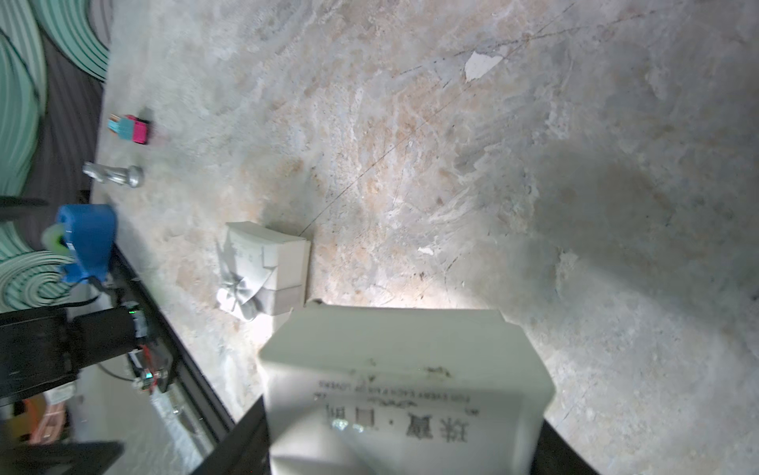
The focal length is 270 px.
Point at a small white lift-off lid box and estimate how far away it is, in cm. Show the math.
Position in the image: (402, 350)
Edge pixels: (263, 389), (555, 389)
Span in pixels = 555 - 263 = 292 px
True span: about 7.0 cm
Distance = focal length * true span / span in pixels = 270 * 7.0 / 292 = 6.5 cm
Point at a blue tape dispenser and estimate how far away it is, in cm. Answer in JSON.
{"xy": [87, 243], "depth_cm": 39.6}
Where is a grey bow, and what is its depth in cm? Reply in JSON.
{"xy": [239, 291], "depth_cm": 21.5}
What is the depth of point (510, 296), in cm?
16.1
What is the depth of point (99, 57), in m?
0.450
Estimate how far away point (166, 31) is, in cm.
33.4
